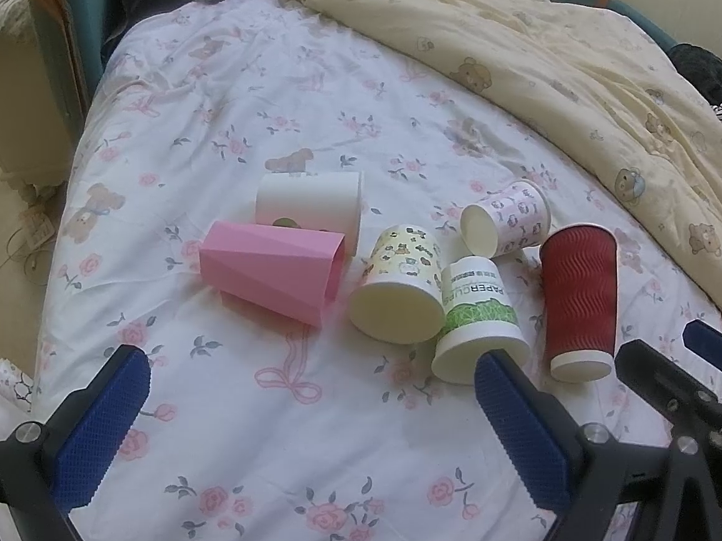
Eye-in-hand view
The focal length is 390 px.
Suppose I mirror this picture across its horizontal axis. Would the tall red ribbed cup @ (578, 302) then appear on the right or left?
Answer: right
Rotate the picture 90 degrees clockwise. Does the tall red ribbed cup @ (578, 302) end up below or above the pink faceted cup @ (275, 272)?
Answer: below
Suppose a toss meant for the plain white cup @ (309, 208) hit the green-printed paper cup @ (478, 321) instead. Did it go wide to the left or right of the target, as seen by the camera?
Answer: right
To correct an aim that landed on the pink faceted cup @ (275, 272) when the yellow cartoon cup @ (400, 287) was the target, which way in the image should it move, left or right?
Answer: right
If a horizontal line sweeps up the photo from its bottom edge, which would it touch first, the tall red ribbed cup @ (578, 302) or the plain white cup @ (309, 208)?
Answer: the tall red ribbed cup
